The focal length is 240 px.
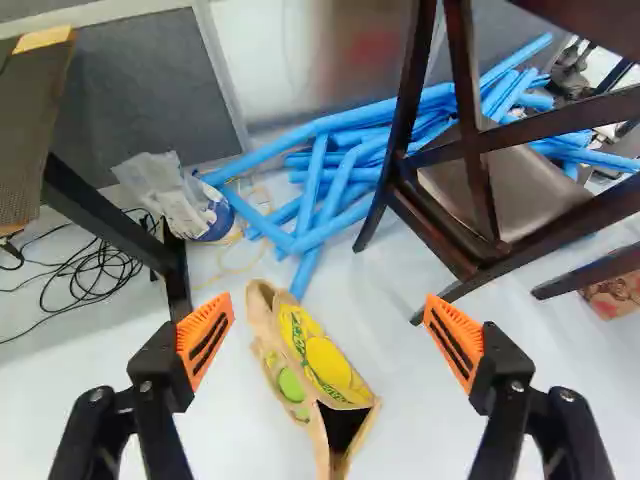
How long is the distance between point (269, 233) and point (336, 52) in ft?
2.296

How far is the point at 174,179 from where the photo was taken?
75.2 centimetres

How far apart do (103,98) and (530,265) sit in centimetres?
165.9

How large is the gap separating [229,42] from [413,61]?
0.647m

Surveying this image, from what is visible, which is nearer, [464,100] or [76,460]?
[76,460]

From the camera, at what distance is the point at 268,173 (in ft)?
3.833

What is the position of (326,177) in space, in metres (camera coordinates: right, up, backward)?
(-0.010, 0.304, -1.009)

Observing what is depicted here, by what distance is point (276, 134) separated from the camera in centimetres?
104.6

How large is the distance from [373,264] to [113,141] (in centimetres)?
104.3

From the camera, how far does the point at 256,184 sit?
3.734 feet

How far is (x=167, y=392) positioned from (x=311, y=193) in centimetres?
87.9

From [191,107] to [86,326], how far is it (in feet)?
2.810

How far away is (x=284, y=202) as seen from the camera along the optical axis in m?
1.096

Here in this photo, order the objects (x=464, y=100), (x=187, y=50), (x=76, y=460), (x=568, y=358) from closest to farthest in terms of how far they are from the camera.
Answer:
1. (x=76, y=460)
2. (x=464, y=100)
3. (x=187, y=50)
4. (x=568, y=358)

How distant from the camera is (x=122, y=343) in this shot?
31.79 inches

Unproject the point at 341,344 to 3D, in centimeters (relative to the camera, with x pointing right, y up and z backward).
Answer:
(4.4, -33.1, -83.4)

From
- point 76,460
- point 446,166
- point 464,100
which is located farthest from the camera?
point 446,166

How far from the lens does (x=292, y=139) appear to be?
1002 mm

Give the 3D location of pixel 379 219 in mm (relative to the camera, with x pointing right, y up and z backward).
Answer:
(167, 99, -791)

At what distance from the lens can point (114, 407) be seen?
10.0 centimetres

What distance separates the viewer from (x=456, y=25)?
0.270 m

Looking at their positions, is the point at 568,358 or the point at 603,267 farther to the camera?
the point at 568,358

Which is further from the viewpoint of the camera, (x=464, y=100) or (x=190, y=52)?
(x=190, y=52)
